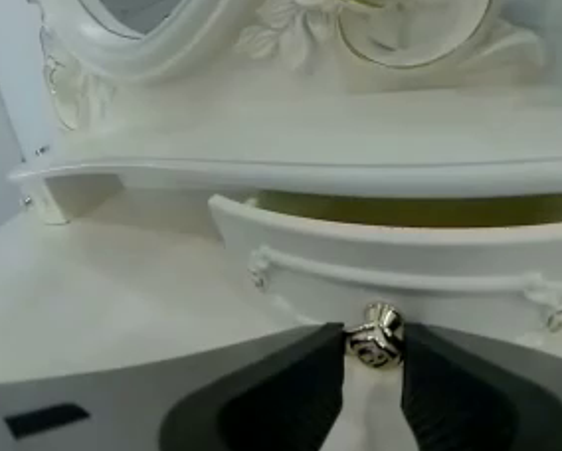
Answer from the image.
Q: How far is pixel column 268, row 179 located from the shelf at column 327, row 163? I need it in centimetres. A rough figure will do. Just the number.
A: 3
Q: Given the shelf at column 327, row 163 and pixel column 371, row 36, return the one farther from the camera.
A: pixel column 371, row 36
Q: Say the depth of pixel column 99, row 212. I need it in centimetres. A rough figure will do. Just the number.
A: 42
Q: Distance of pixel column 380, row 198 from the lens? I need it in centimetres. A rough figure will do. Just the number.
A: 12
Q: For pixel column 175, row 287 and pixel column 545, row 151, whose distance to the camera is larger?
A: pixel column 175, row 287
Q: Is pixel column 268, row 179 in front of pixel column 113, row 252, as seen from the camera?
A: yes
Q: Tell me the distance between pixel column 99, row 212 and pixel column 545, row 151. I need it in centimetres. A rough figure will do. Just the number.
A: 49
